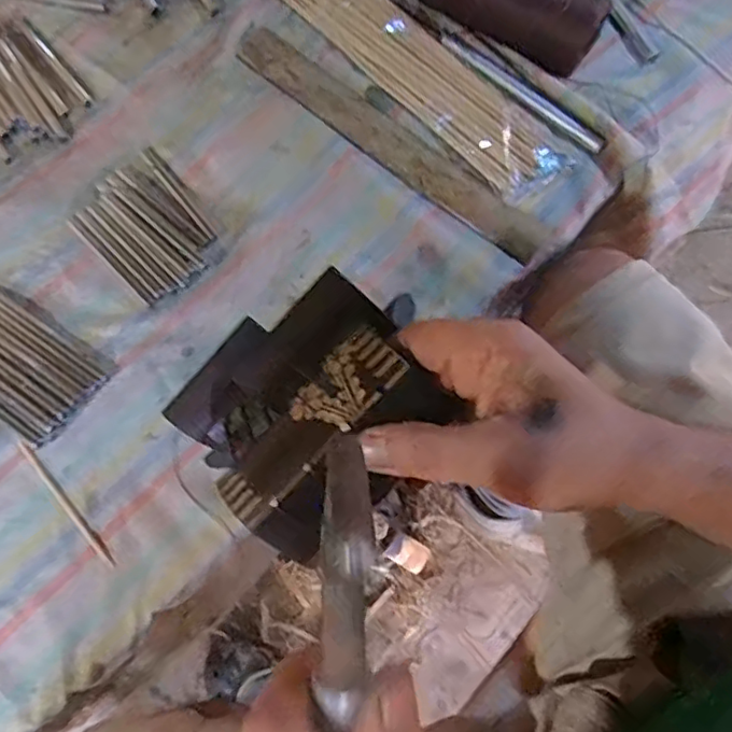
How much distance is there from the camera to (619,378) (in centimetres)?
42.2

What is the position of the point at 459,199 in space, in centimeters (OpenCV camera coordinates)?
(7.3, -13.0, 50.3)

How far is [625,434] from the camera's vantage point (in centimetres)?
26.0

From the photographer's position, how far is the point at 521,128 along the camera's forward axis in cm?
51.9

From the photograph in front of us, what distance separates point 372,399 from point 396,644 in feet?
2.39

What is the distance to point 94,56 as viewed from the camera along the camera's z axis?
53.6 cm

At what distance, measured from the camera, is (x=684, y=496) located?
0.874 feet

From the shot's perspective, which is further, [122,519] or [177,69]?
[177,69]

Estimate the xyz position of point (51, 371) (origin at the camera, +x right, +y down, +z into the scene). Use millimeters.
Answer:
(-223, 4, 455)

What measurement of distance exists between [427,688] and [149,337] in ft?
2.27

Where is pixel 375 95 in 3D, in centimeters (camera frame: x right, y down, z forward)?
(0.8, -22.3, 52.9)

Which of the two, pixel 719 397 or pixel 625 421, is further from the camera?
pixel 719 397

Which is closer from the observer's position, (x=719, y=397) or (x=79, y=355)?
(x=719, y=397)

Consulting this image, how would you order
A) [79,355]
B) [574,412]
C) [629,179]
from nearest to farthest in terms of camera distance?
[574,412]
[79,355]
[629,179]

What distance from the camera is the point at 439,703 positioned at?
0.90 meters

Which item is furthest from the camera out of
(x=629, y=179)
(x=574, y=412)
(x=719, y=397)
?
(x=629, y=179)

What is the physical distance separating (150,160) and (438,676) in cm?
77.1

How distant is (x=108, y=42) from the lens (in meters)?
0.54

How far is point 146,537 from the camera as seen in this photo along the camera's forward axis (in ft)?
1.39

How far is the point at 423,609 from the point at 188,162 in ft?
2.25

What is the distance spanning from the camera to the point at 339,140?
20.55 inches

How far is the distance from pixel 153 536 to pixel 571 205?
397mm

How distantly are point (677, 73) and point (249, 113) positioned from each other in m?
0.36
